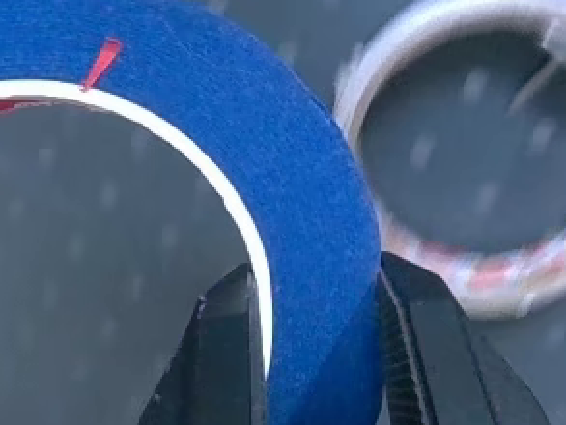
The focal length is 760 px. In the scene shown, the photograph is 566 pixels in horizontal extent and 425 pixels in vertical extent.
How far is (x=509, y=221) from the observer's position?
11.37 inches

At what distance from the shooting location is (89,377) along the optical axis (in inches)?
13.63

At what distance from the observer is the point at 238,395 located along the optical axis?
9.3 centimetres

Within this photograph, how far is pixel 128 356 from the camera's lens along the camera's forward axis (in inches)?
13.44

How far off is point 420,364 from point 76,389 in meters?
0.283

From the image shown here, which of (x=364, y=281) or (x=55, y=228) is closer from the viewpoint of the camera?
(x=364, y=281)

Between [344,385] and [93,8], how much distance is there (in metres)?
0.068

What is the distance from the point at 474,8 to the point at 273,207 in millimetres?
153

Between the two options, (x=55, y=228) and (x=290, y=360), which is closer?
(x=290, y=360)

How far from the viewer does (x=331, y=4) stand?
0.836 ft

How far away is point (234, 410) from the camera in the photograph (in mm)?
91

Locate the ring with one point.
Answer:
(18,302)

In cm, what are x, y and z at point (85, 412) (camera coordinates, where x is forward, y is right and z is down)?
(35.3, -9.3, 9.4)

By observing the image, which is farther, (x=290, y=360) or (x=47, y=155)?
(x=47, y=155)

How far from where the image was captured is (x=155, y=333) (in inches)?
13.14

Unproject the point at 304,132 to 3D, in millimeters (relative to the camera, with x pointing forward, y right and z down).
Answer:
(116, 3, -12)

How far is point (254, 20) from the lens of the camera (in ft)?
0.850

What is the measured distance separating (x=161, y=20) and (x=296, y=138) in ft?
0.086
